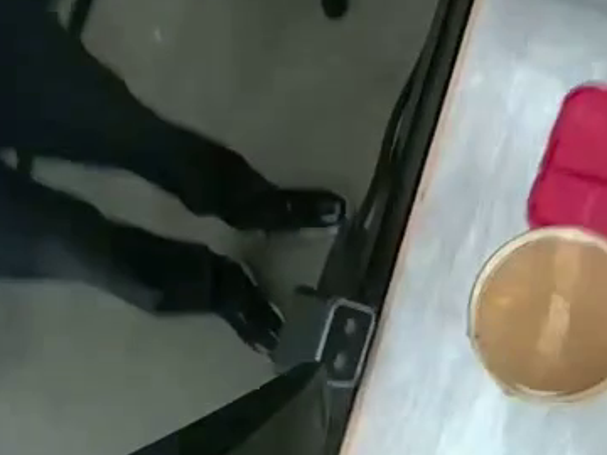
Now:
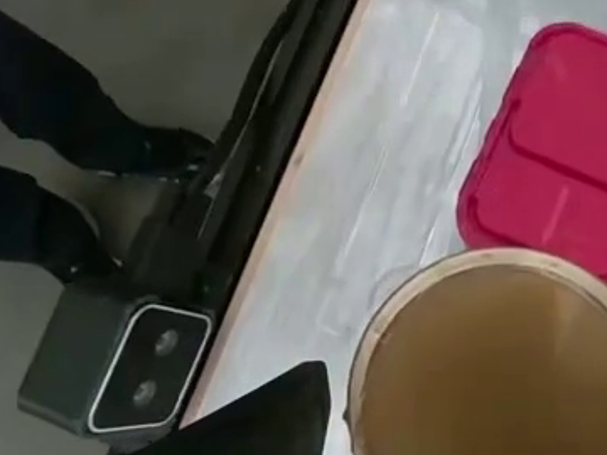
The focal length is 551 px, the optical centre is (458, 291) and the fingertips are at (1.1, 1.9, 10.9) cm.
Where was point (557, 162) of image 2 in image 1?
[587, 175]
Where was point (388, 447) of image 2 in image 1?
[493, 345]
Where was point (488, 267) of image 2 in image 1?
[541, 240]
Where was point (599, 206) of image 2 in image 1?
out of view
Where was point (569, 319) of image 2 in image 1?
[592, 265]
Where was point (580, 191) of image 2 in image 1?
[604, 191]
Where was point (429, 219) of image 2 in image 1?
[515, 230]
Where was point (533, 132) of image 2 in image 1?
[570, 158]
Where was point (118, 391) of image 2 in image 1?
[327, 359]
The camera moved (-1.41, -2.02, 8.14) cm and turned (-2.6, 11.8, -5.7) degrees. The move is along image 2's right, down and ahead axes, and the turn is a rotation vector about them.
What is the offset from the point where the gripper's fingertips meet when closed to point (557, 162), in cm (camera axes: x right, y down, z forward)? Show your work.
Match in image 1: (587, 175)
Lens distortion: small
Corrected for the turn = (587, 175) rotated by (2.6, -11.8, 5.7) degrees = (484, 160)
Parallax in x = 484 - 557 = -73 px
Pixels from centre = 484 - 458 = 26 px
Depth = (focal length * move right - pixels from centre * move ahead) / parallax = (551 * (-1.41) - 26 * 8.14) / (-73) = (-776.91 - 211.64) / (-73) = -988.55 / (-73) = 13.5 cm
Right of the camera = (x - centre x) * depth / focal length = (557 - 458) * 13.5 / 551 = 2.4 cm
Down from the camera = (y - centre y) * depth / focal length = (162 - 291) * 13.5 / 551 = -3.2 cm
Offset = (right, down, depth) - fingertips = (2.4, -3.2, 13.5) - (1.1, 1.9, 10.9) = (1.3, -5.1, 2.6) cm
Would closing now pinch that exact spot? no
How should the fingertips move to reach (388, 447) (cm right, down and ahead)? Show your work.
Match in image 1: (493, 345)
Lens distortion: small
Corrected for the turn = (493, 345) rotated by (2.6, -11.8, 5.7) degrees = (375, 318)
Parallax in y = 318 - 447 = -129 px
Pixels from centre = 318 - 291 = 27 px
Depth = (focal length * move down - pixels from centre * move ahead) / parallax = (551 * (-2.02) - 27 * 8.14) / (-129) = (-1113.02 - 219.78) / (-129) = -1332.8 / (-129) = 10.3 cm
Right of the camera = (x - centre x) * depth / focal length = (388 - 458) * 10.3 / 551 = -1.3 cm
Down from the camera = (y - centre y) * depth / focal length = (447 - 291) * 10.3 / 551 = 2.9 cm
Offset = (right, down, depth) - fingertips = (-1.3, 2.9, 10.3) - (1.1, 1.9, 10.9) = (-2.4, 1.0, -0.6) cm
Would closing now pinch that exact spot? maybe
